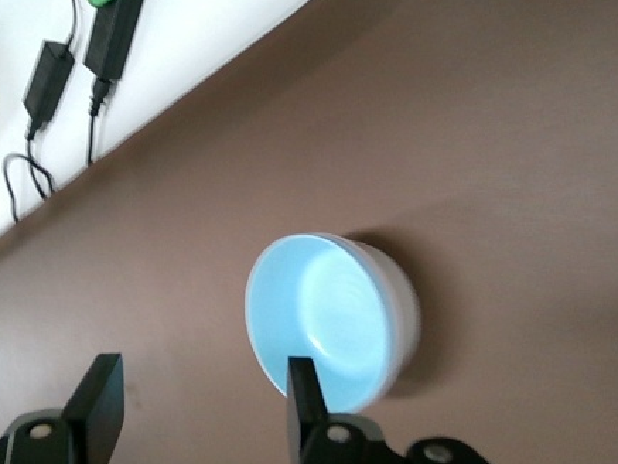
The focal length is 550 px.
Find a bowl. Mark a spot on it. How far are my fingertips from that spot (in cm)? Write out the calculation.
Where the fingertips would meet: pixel (206, 385), depth ≈ 16.4 cm
Bowl: pixel (328, 300), depth ≈ 41.3 cm
Forward = object depth - fingertip depth = 41.3 - 16.4 = 24.9 cm
Right of the fingertips ≈ 7.6 cm
Down from the fingertips ≈ 2.7 cm
Distance = √(forward² + right² + down²) = √(24.9² + 7.6² + 2.7²) = 26.2 cm
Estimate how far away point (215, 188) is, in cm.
52.3
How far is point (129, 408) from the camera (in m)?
0.637
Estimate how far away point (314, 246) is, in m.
0.391
